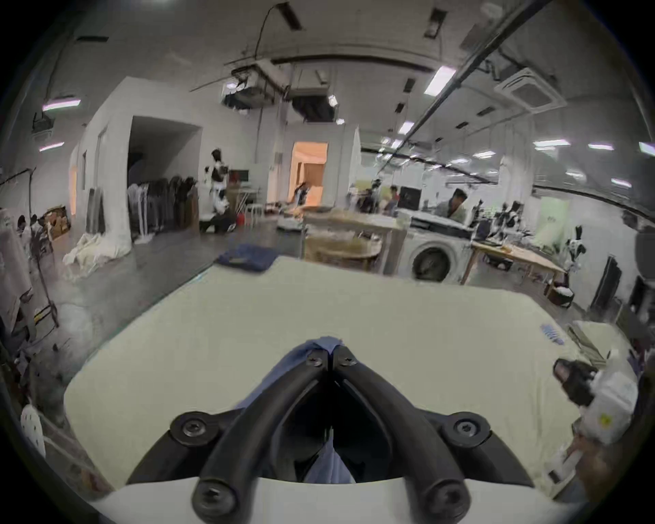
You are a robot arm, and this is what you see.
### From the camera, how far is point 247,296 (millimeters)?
645 mm

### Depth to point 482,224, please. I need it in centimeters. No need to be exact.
172 cm

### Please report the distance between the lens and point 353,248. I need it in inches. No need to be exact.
71 in

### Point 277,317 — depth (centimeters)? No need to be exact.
57 cm

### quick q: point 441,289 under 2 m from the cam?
yes

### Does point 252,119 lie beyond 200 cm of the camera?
yes

